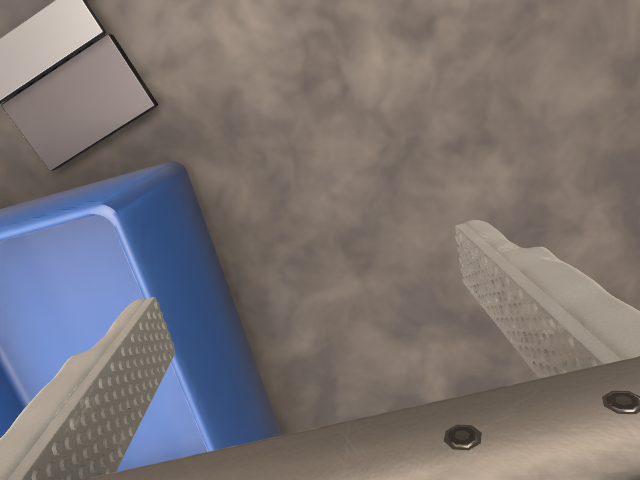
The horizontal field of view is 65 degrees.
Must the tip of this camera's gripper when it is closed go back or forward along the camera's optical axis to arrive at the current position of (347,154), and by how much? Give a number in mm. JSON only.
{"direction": "forward", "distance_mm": 169}

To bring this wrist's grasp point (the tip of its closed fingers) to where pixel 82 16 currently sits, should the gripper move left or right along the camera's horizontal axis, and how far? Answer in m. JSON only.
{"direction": "left", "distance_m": 0.144}

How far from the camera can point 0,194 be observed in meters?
0.363

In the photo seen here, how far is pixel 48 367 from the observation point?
402mm

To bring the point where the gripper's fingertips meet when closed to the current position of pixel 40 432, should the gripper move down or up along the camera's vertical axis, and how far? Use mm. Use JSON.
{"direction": "down", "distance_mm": 24}

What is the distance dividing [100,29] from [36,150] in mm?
96

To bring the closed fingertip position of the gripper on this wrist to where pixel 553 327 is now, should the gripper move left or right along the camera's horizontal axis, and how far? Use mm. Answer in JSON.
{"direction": "right", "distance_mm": 53}

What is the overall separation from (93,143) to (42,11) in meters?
0.084

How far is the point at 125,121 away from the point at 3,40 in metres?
0.085

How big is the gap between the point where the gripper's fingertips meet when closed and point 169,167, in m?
0.187

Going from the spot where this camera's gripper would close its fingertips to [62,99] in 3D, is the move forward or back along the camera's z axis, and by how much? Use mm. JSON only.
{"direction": "forward", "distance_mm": 149}

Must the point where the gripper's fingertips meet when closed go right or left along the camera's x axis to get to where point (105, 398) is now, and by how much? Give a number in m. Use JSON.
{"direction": "left", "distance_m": 0.054}

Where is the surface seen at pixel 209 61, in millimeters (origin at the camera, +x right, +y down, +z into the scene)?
(-74, -119, 335)

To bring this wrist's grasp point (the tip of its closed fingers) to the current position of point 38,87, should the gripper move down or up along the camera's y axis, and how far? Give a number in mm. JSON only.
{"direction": "up", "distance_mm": 119}

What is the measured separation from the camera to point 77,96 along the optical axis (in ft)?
1.092

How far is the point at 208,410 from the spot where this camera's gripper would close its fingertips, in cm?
13.5

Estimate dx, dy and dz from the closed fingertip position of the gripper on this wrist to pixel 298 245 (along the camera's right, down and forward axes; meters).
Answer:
(-0.013, -0.014, 0.190)

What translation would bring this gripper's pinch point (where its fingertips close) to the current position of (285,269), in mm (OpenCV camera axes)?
(-23, 4, 196)

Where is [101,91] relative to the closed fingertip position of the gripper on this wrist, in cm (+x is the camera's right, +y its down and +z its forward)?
(-14.1, -11.7, 14.7)

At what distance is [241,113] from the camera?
0.345 metres
